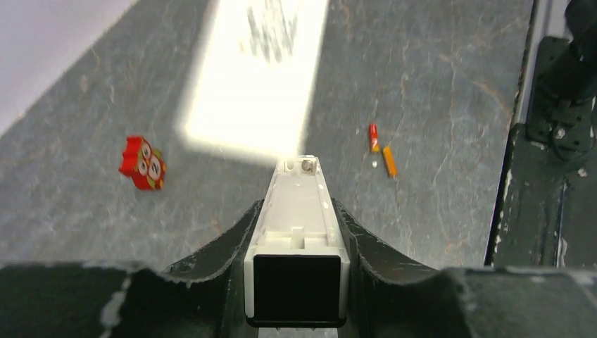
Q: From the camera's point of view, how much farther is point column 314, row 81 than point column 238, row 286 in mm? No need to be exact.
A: From the viewpoint, point column 314, row 81 is farther than point column 238, row 286 by approximately 396 millimeters.
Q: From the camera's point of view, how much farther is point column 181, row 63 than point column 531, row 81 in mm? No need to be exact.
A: From the viewpoint, point column 181, row 63 is farther than point column 531, row 81 by approximately 79 millimeters.
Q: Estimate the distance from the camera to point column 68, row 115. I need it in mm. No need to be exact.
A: By my estimate, point column 68, row 115 is 482 millimeters from the camera.
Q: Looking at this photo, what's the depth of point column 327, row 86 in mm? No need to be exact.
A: The camera's distance to point column 327, row 86 comes out to 465 millimeters.
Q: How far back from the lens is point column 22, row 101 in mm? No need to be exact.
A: Point column 22, row 101 lies at roughly 503 millimeters from the camera.
